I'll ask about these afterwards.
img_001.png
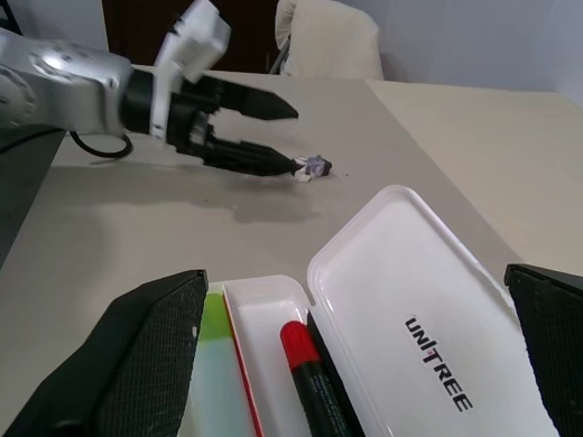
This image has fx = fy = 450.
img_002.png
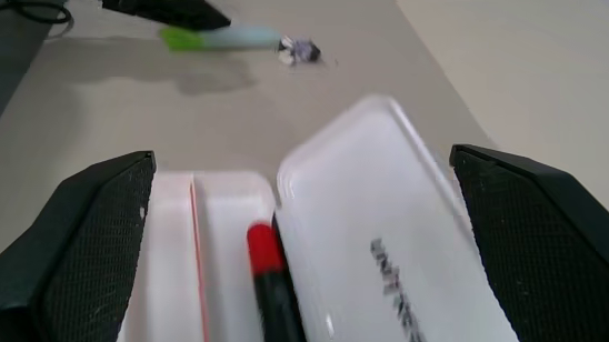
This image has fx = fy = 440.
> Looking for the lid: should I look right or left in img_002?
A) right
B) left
A
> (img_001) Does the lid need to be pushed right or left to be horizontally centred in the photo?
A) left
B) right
A
